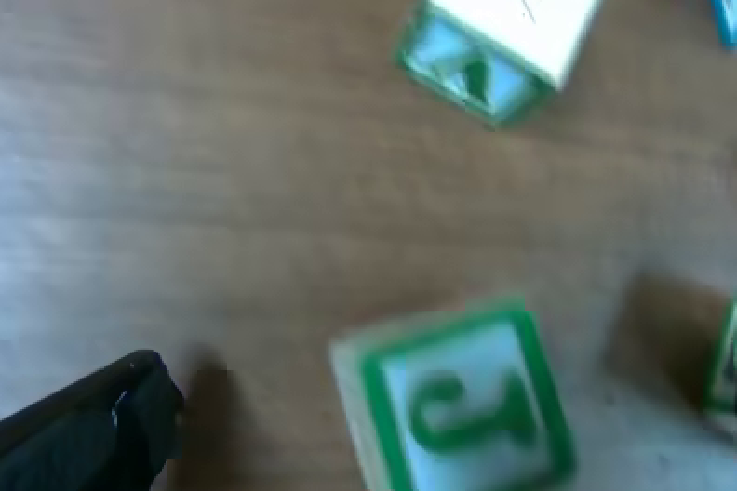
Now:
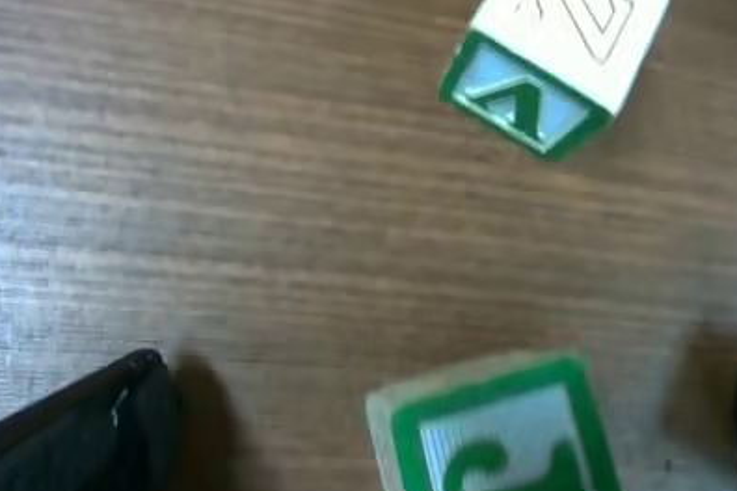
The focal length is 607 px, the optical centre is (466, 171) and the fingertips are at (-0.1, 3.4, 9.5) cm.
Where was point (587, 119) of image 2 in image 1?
[532, 87]
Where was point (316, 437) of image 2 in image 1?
[284, 378]
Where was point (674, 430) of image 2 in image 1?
[614, 367]
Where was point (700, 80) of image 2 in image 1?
[637, 49]
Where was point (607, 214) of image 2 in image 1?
[553, 174]
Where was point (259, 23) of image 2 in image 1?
out of view
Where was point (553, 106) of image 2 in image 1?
[501, 75]
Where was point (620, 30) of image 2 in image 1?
[562, 2]
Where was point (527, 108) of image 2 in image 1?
[477, 76]
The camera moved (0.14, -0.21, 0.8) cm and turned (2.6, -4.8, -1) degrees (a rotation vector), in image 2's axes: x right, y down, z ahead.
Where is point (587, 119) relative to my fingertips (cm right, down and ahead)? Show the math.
Same point in image 1: (532, 87)
Lens distortion: small
With the camera's turn undone = (532, 87) rotated by (-2.6, 4.8, 1) degrees = (585, 116)
Shift in y = 116 - 119 = -3 px, too small to triangulate
Depth ≈ 11.3 cm
Right of the camera = (x - centre x) · depth / focal length = (587 - 466) · 11.3 / 607 = 2.3 cm
Down from the camera = (y - centre y) · depth / focal length = (119 - 171) · 11.3 / 607 = -1.0 cm
From the fingertips = (right, down, depth) - fingertips = (2.3, -1.0, 11.3) - (-0.1, 3.4, 9.5) = (2.4, -4.4, 1.8) cm
Between the fingers? no
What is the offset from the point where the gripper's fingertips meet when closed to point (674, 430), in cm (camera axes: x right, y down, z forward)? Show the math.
Same point in image 1: (614, 367)
Lens distortion: small
With the camera's turn undone = (614, 367) rotated by (-2.6, 4.8, 1) degrees = (668, 406)
Shift in y = 406 - 430 = -24 px
Pixels from centre = 406 - 171 = 235 px
Depth = (focal length · move down - pixels from centre · move ahead) / shift = (607 · (-0.21) - 235 · 0.8) / (-24) = (-127.47 - 188) / (-24) = -315.47 / (-24) = 13.1 cm
Right of the camera = (x - centre x) · depth / focal length = (674 - 466) · 13.1 / 607 = 4.5 cm
Down from the camera = (y - centre y) · depth / focal length = (430 - 171) · 13.1 / 607 = 5.6 cm
From the fingertips = (right, down, depth) - fingertips = (4.5, 5.6, 13.1) - (-0.1, 3.4, 9.5) = (4.6, 2.2, 3.6) cm
Between the fingers? no
